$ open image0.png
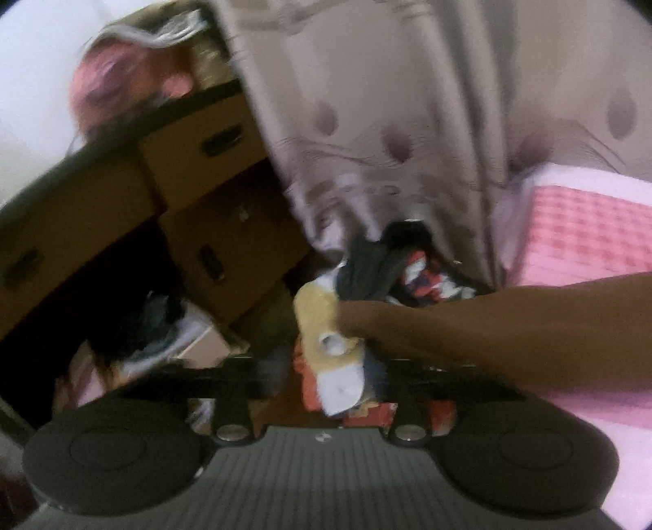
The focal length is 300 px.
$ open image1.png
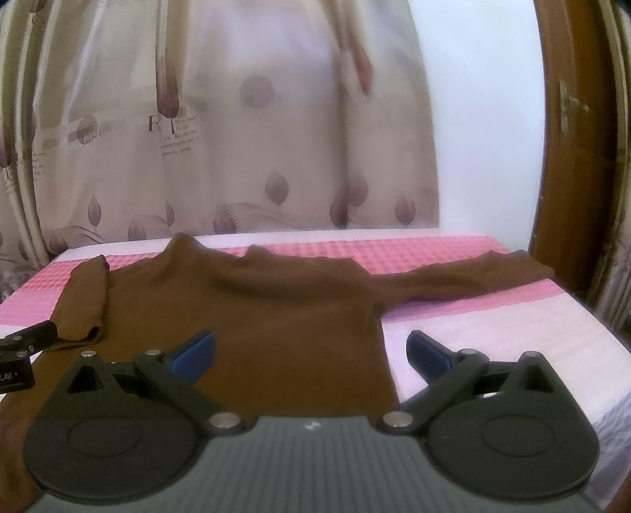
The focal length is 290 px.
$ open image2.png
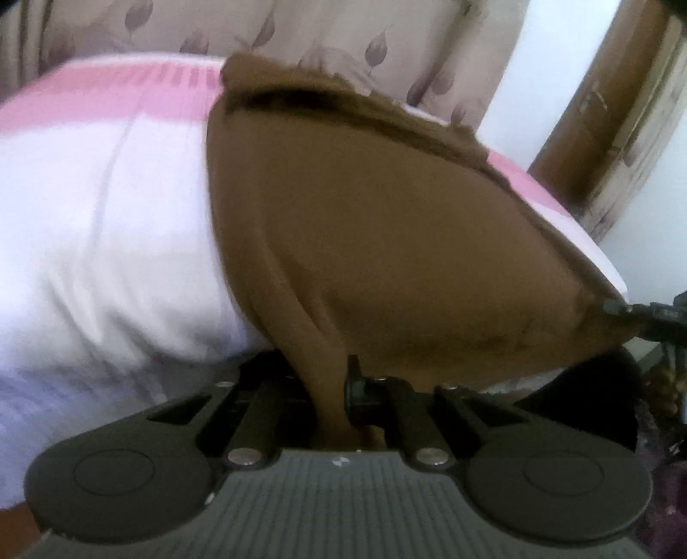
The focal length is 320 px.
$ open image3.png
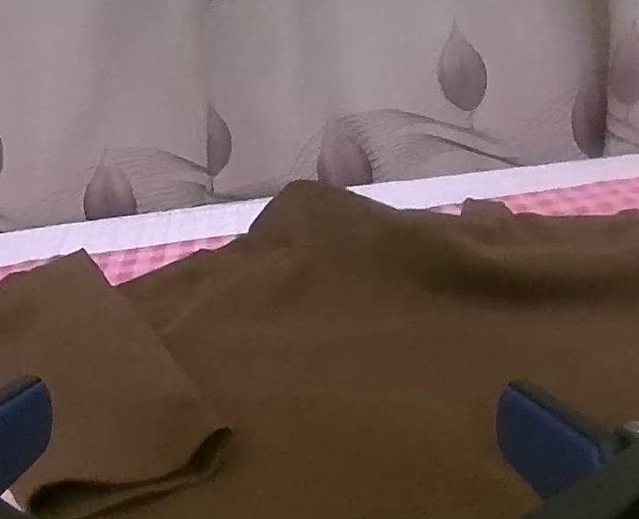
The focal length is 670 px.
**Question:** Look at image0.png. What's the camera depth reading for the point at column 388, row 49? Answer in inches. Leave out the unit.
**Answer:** 14.0

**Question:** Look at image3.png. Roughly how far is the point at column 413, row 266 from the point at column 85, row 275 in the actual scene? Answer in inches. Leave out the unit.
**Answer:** 9.3

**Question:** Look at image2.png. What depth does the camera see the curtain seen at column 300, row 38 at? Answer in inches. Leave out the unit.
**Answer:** 19.2

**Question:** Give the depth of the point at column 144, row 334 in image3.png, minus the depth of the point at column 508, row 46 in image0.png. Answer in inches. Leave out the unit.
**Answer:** 7.2

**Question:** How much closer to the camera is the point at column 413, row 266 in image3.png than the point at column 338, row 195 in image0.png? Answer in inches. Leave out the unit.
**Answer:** 6.5

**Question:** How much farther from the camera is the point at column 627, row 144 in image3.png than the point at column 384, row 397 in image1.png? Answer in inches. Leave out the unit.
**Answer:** 16.8

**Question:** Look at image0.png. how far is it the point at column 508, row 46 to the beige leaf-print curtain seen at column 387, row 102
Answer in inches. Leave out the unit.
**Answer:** 9.8

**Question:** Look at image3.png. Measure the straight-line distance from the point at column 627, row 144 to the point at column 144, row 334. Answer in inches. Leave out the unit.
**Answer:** 22.1

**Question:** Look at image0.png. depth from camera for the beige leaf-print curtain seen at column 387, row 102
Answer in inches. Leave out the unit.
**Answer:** 17.8

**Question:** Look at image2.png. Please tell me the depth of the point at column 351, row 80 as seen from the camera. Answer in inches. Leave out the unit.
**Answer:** 23.7

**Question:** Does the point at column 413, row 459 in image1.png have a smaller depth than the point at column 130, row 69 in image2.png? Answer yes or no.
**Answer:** Yes.

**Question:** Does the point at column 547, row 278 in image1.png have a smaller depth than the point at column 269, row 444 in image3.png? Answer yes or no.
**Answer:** No.

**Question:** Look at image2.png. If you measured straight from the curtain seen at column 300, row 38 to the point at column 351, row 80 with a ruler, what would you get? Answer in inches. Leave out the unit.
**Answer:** 6.3

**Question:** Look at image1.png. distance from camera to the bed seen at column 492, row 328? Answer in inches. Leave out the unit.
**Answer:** 13.5

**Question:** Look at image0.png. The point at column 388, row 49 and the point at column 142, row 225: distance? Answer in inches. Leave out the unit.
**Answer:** 20.1

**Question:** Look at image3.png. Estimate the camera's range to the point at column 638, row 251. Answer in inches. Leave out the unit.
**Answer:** 16.9

